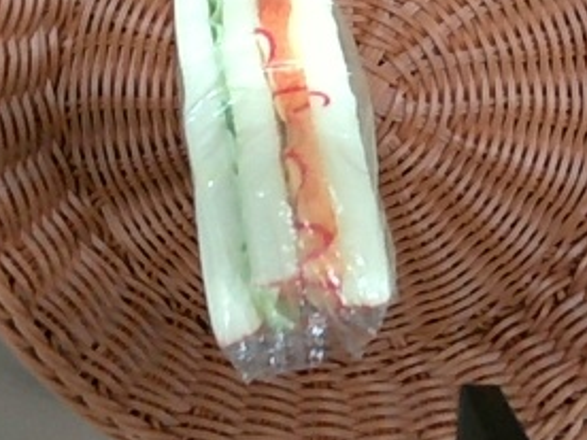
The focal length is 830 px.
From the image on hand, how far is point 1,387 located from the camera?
1.179ft

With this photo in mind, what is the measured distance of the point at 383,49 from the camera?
0.991 feet

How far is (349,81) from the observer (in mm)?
234

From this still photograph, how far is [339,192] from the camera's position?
0.717ft

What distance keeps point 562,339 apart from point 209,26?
0.177 metres

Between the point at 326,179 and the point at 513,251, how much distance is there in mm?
133

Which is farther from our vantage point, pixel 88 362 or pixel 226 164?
pixel 88 362

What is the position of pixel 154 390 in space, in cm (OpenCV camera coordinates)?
(-5.2, 6.3, 31.5)

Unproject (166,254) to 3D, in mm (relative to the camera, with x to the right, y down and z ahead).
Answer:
(-50, 13, 330)

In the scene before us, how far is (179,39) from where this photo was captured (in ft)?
0.822

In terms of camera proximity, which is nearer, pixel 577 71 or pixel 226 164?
pixel 226 164

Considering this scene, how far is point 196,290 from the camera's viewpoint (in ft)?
1.107

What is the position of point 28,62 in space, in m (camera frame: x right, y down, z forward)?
(-0.098, -0.058, 0.300)

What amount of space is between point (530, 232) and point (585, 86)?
0.060 meters

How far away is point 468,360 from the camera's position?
0.332 meters

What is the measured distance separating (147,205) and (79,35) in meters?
0.071

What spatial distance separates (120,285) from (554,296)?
16.9cm

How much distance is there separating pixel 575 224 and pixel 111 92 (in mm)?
186

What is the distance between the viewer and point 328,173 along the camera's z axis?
220 millimetres

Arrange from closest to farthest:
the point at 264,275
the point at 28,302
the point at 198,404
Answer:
the point at 264,275 → the point at 28,302 → the point at 198,404

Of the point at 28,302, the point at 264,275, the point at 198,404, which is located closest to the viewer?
the point at 264,275

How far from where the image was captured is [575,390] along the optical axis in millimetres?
303

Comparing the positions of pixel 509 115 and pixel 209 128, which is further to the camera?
pixel 509 115
